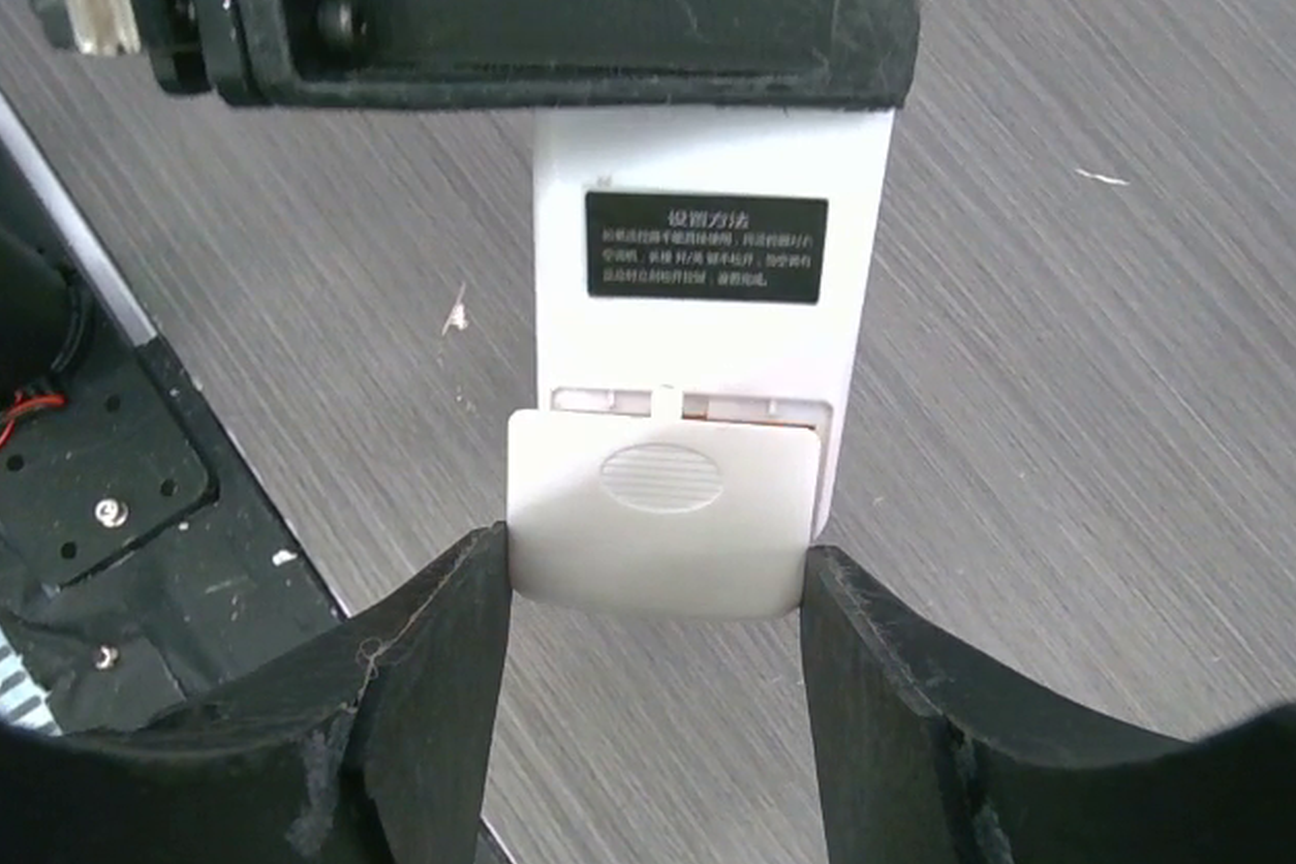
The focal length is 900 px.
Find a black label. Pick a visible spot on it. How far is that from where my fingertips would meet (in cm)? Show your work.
Where the fingertips would meet: at (654, 561), depth ≈ 14.9 cm
Black label: at (714, 249), depth ≈ 13.0 cm
Forward = object depth - fingertip depth = 13.0 - 14.9 = -1.9 cm
Right of the fingertips ≈ 0.9 cm
Down from the fingertips ≈ -4.8 cm
Straight-line distance = √(forward² + right² + down²) = √((-1.9)² + 0.9² + (-4.8)²) = 5.2 cm
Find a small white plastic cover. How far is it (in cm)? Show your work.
Position in the image: (664, 499)
Edges: (509, 500), (813, 516)
Apparent size = √((813 - 509)² + (516 - 500)²) = 304 px
Actual size ≈ 5.0 cm
Distance = focal length · actual size / apparent size = 900 · 5.0 / 304 = 14.8 cm
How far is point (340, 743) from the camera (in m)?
0.07
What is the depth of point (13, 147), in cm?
36.4
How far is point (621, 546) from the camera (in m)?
0.15
